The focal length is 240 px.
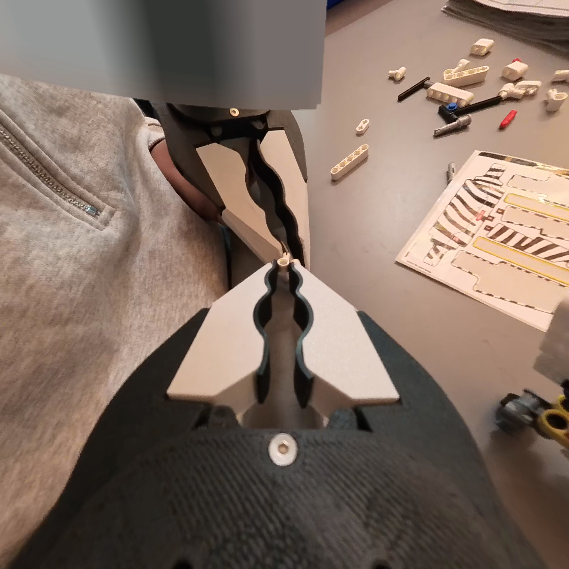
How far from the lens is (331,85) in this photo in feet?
0.894

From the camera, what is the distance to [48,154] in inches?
5.47

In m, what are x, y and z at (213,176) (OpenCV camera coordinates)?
(-0.044, -0.067, 0.149)

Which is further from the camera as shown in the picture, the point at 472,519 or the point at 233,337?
the point at 233,337

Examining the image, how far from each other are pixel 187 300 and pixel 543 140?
27.3 centimetres

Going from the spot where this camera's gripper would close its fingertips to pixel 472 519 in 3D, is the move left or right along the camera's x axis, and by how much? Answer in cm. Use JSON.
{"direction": "right", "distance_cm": 3.2}

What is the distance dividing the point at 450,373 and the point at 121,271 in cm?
21.0

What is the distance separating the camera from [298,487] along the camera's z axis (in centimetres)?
4.5

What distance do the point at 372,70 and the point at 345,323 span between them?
309mm

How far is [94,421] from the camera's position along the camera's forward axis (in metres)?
0.124

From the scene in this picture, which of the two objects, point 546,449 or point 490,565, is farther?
point 546,449

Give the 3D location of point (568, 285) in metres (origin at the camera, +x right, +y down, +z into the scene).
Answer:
(0.151, 0.000, 0.127)

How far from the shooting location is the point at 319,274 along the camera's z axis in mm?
180

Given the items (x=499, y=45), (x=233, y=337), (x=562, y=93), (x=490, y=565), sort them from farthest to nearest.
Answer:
(x=499, y=45)
(x=562, y=93)
(x=233, y=337)
(x=490, y=565)

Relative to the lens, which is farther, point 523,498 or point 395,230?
point 395,230

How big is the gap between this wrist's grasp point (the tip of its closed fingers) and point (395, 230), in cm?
8.7

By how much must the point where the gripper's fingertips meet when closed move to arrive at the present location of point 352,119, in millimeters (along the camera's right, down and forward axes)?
(68, -150, 85)

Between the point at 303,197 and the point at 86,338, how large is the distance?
0.156m

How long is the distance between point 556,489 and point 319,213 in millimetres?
198

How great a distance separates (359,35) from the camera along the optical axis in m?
0.296

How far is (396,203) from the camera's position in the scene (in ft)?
0.601

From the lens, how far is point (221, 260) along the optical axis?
20.0 centimetres

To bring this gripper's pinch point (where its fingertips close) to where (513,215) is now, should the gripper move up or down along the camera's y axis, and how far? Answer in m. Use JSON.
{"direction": "up", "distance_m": 0.028}

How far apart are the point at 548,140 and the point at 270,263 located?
211 mm

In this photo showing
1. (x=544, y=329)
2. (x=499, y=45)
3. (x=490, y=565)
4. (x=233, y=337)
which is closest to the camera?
(x=490, y=565)

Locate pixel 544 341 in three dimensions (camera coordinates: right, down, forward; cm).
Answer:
(7.7, 1.7, 7.1)

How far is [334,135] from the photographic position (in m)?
0.237
